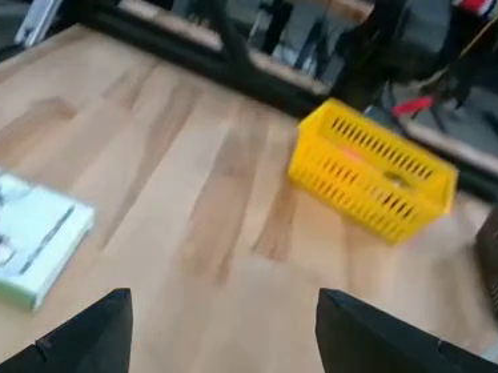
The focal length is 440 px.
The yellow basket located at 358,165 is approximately 14 centimetres in width.
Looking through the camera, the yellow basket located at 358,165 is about 39 centimetres away.
